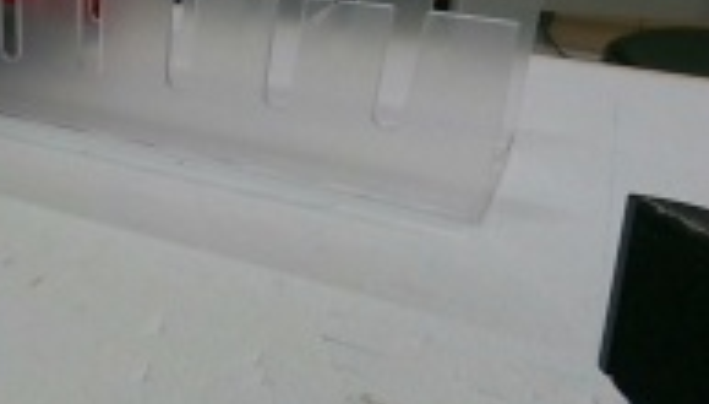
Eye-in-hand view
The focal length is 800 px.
Need the closer of point x=699, y=383 and the rack at x=192, y=45 to the camera.
Answer: point x=699, y=383
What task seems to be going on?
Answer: Unclear; perhaps approaching a clear slotted rack
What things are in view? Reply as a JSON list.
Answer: ["clear plastic piece with slots", "white surface", "black object at the right edge", "dark rounded object in the background", "red object at the top left"]
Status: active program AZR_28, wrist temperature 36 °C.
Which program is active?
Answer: AZR_28
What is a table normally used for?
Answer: It is used to hold things up at a convenient height for working or eating.
Checking: how far is point x=446, y=49 from my camera right now (inches)? No need to be exact. Just the number.
Answer: 10
